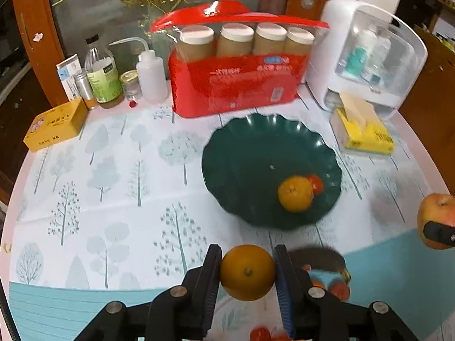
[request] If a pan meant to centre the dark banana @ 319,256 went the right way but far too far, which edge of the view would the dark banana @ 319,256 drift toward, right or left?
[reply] Left
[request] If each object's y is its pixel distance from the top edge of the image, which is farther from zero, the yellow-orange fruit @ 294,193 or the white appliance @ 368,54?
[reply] The yellow-orange fruit
